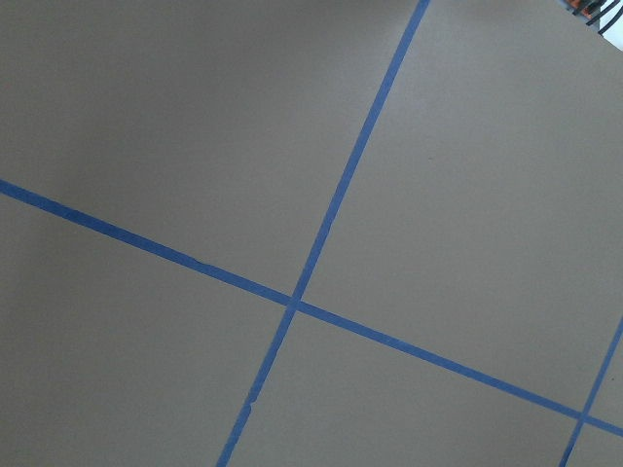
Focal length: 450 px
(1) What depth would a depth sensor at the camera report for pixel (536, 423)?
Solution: 52 centimetres or so.
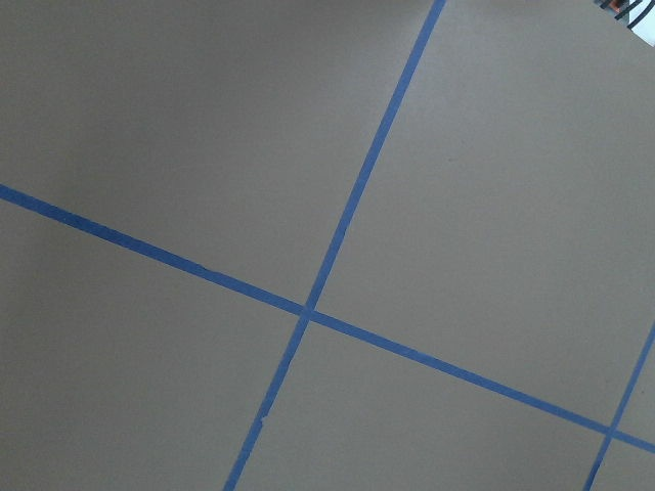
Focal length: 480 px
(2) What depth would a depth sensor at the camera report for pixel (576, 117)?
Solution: 49 centimetres or so.
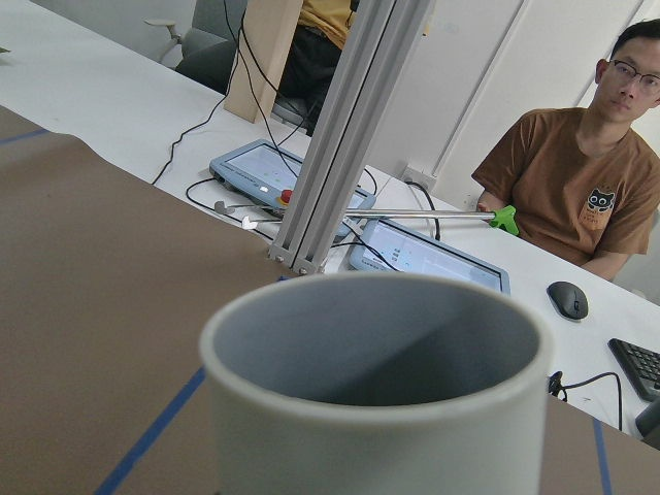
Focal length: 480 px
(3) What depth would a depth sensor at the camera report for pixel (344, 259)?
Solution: 83 centimetres or so.
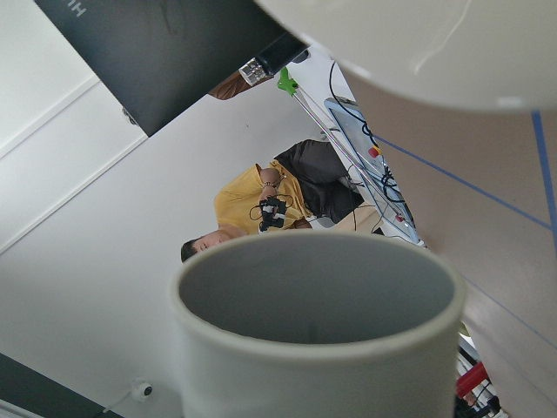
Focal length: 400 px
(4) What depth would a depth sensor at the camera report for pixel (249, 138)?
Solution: 279 centimetres or so.
